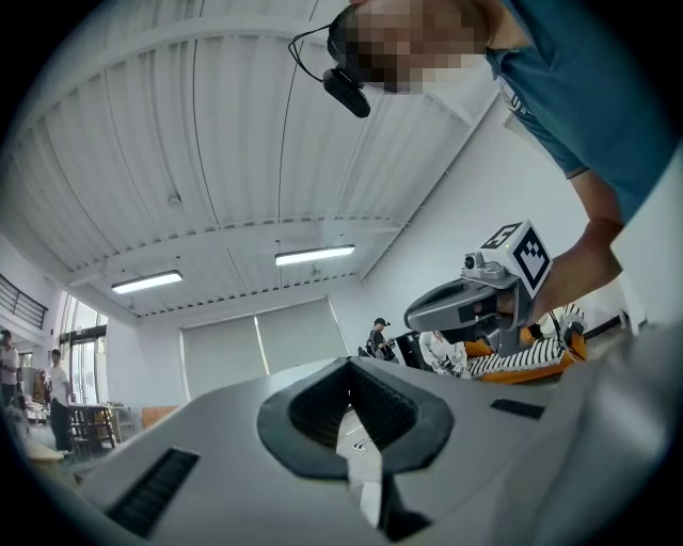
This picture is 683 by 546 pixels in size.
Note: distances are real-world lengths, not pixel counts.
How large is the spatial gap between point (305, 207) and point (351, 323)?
108.04 inches

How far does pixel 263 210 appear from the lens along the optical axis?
64.65 inches

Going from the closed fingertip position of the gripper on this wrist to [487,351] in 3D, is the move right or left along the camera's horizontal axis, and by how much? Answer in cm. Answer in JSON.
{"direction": "right", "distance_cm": 172.0}

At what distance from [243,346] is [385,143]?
405.3 cm

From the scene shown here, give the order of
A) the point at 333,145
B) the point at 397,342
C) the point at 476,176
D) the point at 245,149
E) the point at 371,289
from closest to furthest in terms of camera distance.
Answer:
the point at 245,149
the point at 333,145
the point at 476,176
the point at 397,342
the point at 371,289

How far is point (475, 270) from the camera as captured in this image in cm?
17.0

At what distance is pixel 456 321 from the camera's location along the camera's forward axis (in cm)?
14.2

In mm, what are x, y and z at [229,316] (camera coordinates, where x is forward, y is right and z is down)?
(2898, -2365, 818)

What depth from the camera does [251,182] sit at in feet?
4.316

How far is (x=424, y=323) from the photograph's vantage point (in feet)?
0.537

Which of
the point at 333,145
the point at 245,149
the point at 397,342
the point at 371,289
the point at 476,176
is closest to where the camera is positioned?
the point at 245,149

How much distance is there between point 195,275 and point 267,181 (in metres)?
1.884

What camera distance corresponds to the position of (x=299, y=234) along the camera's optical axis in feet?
6.457

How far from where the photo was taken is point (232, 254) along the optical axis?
1.991 m

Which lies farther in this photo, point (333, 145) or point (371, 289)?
point (371, 289)

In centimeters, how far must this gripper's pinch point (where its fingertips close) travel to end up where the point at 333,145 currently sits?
178.7

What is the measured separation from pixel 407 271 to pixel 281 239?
2303 mm

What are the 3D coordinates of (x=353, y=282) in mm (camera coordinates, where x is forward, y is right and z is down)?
(4223, 263, 136)

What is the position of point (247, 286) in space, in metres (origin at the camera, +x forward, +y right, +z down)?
(2.829, -1.862, 0.181)

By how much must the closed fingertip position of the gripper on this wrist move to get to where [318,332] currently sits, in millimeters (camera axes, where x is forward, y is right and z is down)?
(3344, -569, 1179)

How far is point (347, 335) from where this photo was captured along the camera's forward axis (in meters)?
3.513

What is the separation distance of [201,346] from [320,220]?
11.238ft

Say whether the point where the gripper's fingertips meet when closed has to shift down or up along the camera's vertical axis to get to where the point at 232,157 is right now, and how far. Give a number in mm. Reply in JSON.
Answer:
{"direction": "up", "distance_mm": 1087}

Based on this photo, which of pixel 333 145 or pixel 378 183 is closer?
pixel 333 145

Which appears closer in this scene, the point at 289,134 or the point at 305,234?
the point at 289,134

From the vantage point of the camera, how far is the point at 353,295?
403.7 centimetres

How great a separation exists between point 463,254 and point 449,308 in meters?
2.486
